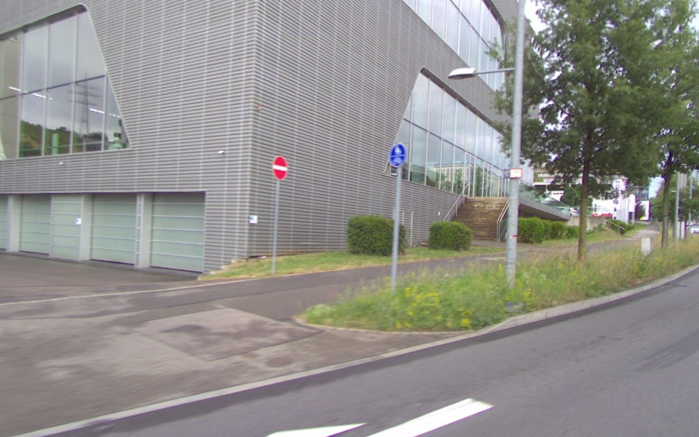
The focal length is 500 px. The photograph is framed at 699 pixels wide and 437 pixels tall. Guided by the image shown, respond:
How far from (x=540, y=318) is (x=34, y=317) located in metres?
8.09

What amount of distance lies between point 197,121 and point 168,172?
225 cm

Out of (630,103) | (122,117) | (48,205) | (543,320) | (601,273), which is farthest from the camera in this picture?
(48,205)

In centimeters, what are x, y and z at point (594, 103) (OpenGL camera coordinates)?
(614, 279, -1327)

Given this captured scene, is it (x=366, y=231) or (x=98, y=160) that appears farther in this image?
(x=98, y=160)

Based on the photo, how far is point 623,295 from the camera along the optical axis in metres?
12.1

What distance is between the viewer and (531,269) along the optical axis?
39.3 ft

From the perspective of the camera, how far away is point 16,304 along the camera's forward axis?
7.53 m

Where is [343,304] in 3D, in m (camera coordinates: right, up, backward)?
(-0.11, -1.37, -8.29)

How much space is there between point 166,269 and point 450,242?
496 inches

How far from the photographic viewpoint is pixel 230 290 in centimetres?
983

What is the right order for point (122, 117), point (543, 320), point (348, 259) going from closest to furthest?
point (543, 320)
point (348, 259)
point (122, 117)

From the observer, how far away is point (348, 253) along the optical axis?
1875 cm

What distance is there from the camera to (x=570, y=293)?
10.9 m

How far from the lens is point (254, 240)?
17029 mm

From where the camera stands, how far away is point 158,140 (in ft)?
63.2

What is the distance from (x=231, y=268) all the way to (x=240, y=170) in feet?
10.7

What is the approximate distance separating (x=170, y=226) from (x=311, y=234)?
221 inches

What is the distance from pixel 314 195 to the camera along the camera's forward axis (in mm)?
20184

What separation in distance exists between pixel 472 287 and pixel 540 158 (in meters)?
7.49

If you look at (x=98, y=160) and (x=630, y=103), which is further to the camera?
(x=98, y=160)

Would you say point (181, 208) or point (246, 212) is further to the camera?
point (181, 208)

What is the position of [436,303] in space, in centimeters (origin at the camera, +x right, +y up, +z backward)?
(146, -139, -863)
